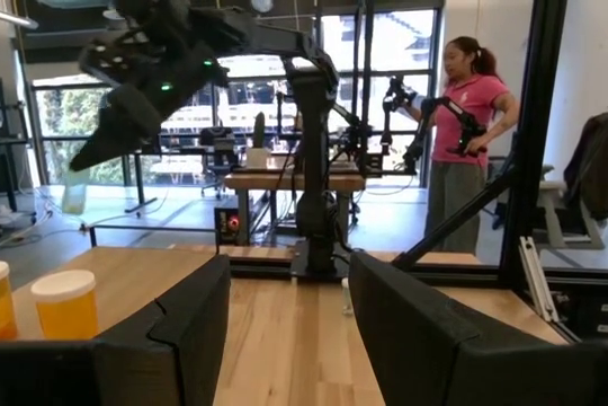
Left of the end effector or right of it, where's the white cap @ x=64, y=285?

left

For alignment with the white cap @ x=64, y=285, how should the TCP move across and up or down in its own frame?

left 156 mm, then down 96 mm

